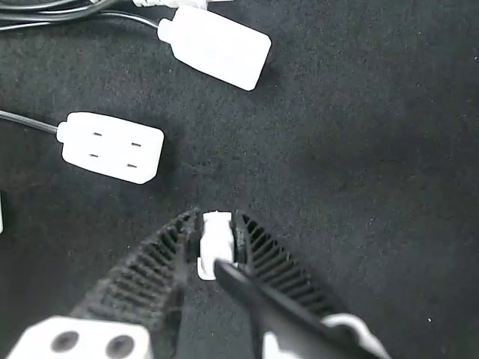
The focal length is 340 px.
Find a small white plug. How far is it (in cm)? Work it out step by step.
Location: (214, 240)
Opposite edges: (200, 245), (234, 245)
Span in the image = 234 - 200 = 34 px
True span ≈ 1.2 cm
Depth = focal length * true span / span in the image = 340 * 1.2 / 34 = 12.0 cm
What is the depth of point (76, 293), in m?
0.213
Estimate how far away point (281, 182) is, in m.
0.204
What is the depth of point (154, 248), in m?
0.106
